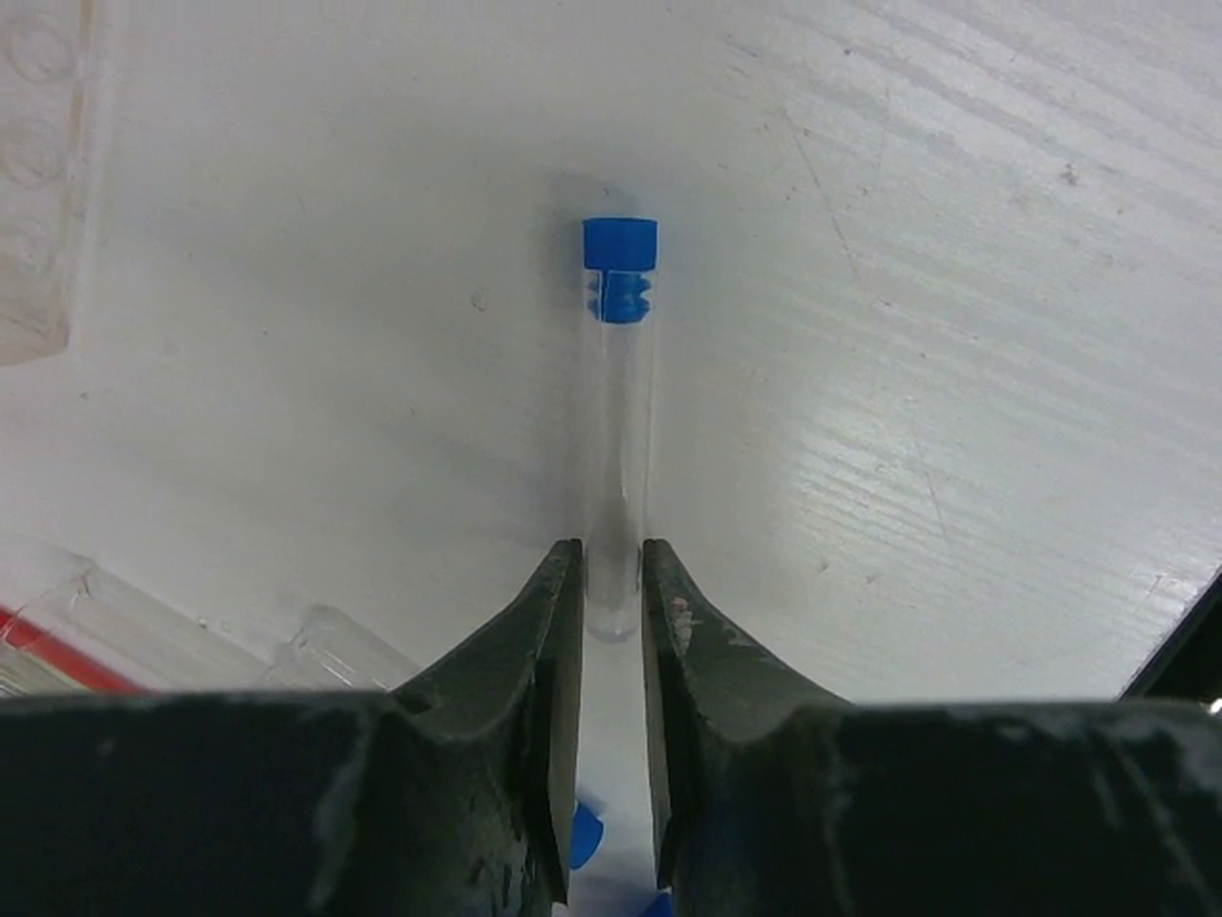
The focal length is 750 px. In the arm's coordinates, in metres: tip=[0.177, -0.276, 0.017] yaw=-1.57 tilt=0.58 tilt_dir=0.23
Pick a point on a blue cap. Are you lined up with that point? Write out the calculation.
Blue cap: pixel (621, 243)
Where the gripper would land: (614, 541)
Error right in the image: about 0.004 m
Error up in the image: about 0.059 m
Image right, in the arm's axes = (cos(yaw), sin(yaw)) = (cos(-1.57), sin(-1.57)) = (0.001, -1.000)
Image up, in the arm's axes = (-sin(yaw), cos(yaw)) = (1.000, 0.001)
Move = error right * image right + error up * image up = 0.004 * (0.001, -1.000) + 0.059 * (1.000, 0.001) = (0.059, -0.004) m
New position = tip + move = (0.177, -0.276) + (0.059, -0.004) = (0.236, -0.280) m
Distance to move = sqrt(0.059^2 + (-0.004)^2) = 0.059 m
Lined up (within 0.02 m)? 0.059 >= 0.02, so no
